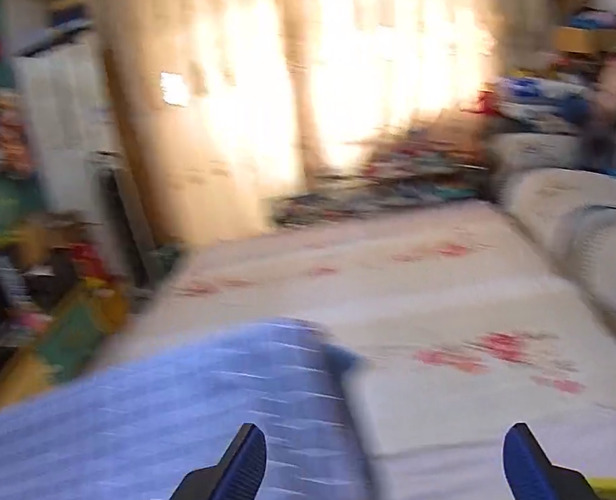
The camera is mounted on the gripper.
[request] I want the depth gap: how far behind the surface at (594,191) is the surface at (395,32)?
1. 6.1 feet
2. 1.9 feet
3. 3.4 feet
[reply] 3. 3.4 feet
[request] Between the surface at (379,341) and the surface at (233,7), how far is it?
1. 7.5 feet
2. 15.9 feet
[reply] 1. 7.5 feet
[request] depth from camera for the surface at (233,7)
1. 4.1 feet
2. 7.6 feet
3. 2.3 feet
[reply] 2. 7.6 feet
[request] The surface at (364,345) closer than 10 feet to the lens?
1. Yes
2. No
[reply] 1. Yes
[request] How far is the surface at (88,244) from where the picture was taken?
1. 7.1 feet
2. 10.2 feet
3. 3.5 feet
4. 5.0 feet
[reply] 1. 7.1 feet
